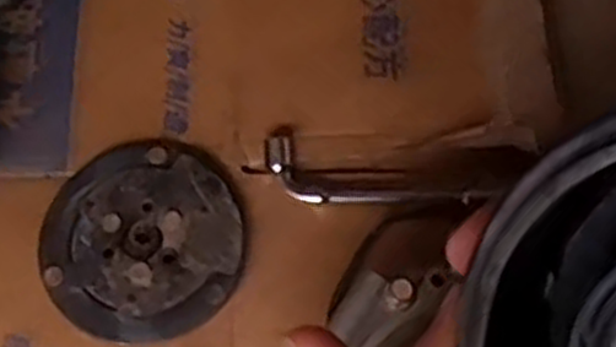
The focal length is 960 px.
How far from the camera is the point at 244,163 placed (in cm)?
50.1

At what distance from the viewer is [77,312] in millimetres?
466

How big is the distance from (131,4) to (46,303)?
0.172 m

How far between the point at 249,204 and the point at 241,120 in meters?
0.047

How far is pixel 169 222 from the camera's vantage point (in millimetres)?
476

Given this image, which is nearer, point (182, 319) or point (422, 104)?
point (182, 319)

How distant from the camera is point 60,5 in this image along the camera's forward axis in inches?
20.98

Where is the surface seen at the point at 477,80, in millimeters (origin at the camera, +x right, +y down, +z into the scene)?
(92, -50, 516)

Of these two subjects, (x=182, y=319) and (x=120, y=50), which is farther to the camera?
(x=120, y=50)

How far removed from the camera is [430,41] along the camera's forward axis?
0.526 metres

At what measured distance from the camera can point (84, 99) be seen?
20.38 inches

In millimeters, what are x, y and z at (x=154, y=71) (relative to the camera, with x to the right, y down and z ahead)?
(-84, -56, 521)

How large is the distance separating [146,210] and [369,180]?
0.115m

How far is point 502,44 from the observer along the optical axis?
20.65 inches

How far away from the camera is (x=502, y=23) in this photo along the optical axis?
529 mm

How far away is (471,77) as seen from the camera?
51.7 cm

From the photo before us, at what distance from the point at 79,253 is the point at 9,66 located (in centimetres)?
12.0

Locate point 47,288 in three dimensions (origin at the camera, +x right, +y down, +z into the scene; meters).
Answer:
(-0.129, 0.057, 0.472)

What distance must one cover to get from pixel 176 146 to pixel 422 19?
154mm

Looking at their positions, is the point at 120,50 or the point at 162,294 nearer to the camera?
the point at 162,294

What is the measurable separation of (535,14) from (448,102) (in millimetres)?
78
